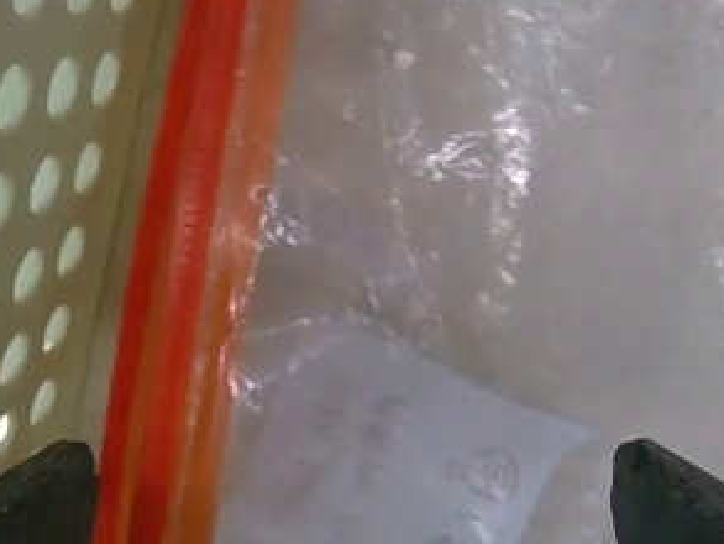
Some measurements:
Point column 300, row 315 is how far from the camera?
7.2 inches
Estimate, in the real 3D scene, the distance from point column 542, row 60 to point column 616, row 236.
1.3 inches
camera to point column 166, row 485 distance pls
7.2 inches
